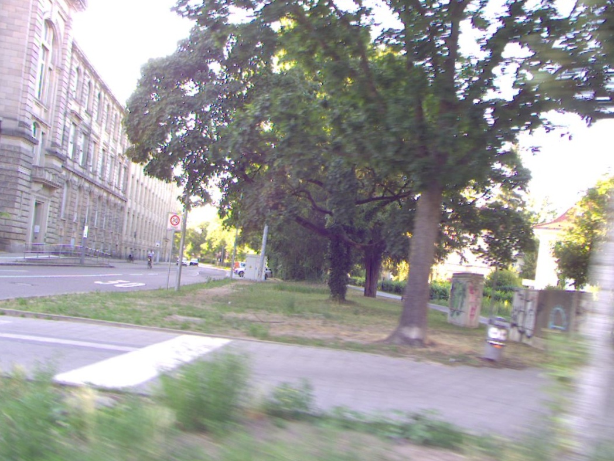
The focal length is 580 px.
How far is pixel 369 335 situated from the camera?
12.4m

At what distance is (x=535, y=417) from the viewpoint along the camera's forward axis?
6.35 m

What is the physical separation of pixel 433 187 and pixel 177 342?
17.9 feet

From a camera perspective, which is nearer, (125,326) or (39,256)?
(125,326)

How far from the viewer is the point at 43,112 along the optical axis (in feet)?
130

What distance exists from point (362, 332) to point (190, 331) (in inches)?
160

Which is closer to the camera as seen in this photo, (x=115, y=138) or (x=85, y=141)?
(x=85, y=141)

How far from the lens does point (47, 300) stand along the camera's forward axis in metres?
13.8

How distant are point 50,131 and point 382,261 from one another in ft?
81.2

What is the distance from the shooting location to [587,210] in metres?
22.2

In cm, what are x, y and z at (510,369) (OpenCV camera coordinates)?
(361, 238, 996)

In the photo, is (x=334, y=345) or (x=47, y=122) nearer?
(x=334, y=345)

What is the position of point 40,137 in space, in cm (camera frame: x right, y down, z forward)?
(-1745, -574, 3941)

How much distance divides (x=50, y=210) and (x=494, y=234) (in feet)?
108

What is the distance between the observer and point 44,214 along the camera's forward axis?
39268 mm

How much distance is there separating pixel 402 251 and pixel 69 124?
37980 millimetres

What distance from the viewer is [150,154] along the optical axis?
69.6ft

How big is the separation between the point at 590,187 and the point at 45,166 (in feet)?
111

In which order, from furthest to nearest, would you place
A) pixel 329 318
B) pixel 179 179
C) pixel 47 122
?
pixel 47 122
pixel 179 179
pixel 329 318

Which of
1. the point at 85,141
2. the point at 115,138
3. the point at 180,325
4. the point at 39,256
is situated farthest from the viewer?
the point at 115,138

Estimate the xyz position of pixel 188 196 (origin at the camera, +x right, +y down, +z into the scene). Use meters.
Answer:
(-4.63, -1.24, 23.21)

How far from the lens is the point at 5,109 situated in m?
34.7

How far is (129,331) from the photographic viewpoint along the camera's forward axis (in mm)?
10493
